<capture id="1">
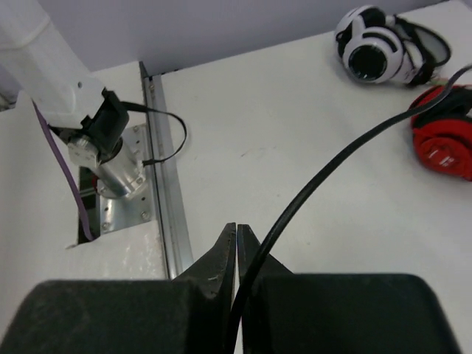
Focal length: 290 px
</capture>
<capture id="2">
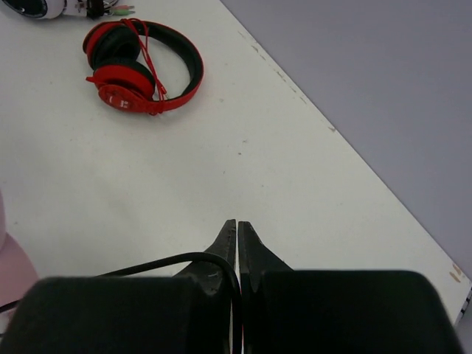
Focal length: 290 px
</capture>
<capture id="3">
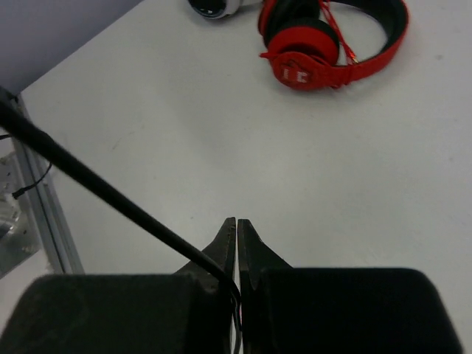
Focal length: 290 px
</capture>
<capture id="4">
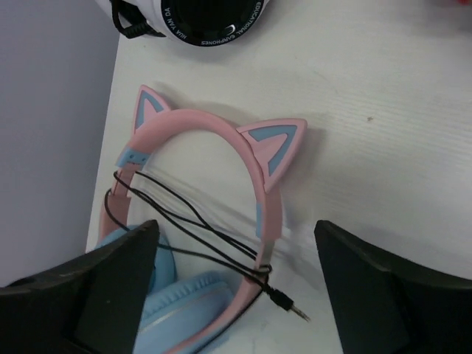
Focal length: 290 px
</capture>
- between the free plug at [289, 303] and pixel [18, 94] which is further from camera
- pixel [18, 94]
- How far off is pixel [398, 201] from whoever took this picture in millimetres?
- 170 mm
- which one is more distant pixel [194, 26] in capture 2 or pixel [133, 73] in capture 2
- pixel [194, 26] in capture 2
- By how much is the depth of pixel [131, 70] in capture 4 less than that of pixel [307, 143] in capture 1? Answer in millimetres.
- 188 mm
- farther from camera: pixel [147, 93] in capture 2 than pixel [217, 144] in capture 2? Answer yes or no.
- no
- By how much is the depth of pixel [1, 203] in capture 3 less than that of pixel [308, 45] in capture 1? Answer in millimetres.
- 199 mm
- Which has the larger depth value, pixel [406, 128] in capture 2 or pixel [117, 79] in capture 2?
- pixel [406, 128] in capture 2
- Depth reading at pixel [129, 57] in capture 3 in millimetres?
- 510 mm
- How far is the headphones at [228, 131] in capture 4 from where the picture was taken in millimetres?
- 202 mm
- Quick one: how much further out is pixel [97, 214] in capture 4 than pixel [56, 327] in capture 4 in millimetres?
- 282 mm
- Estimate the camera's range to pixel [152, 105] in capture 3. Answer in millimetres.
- 454 mm
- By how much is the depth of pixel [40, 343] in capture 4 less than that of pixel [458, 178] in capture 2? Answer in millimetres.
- 427 mm
